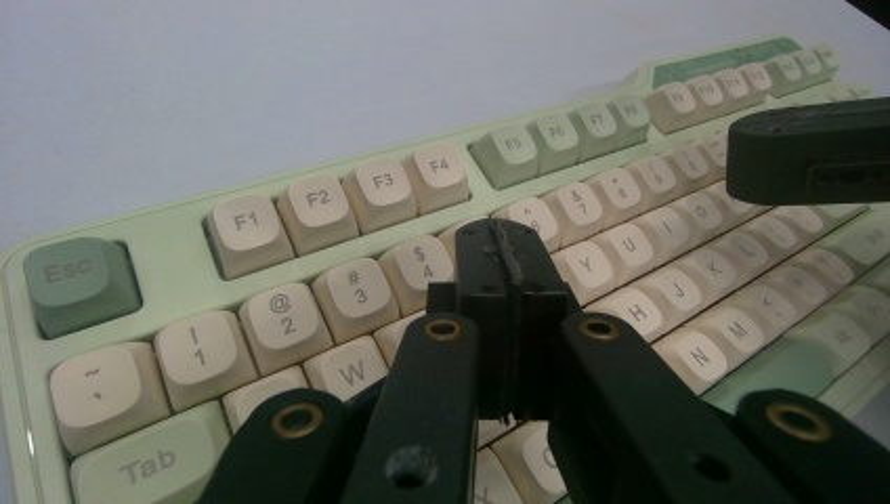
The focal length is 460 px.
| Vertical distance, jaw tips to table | 4.4 cm |
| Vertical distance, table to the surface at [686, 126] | 3.2 cm |
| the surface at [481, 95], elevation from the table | 0.0 cm |
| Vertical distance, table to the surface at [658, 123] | 3.3 cm |
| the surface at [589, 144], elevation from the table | 3.6 cm |
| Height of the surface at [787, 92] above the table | 3.4 cm |
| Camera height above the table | 13.8 cm |
